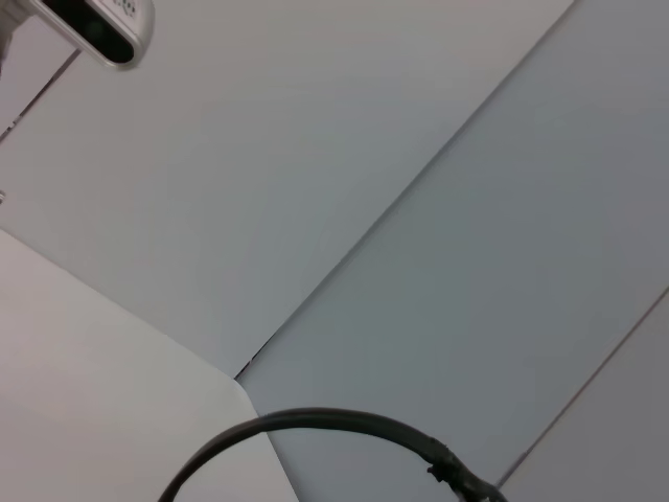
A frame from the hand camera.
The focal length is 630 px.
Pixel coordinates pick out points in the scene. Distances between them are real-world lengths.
point (x=188, y=52) distance from point (x=30, y=206): 0.237 m.
point (x=188, y=52) depth: 0.686 m.
foreground pick, point (x=455, y=159) vs point (x=226, y=53): Point (x=226, y=53).
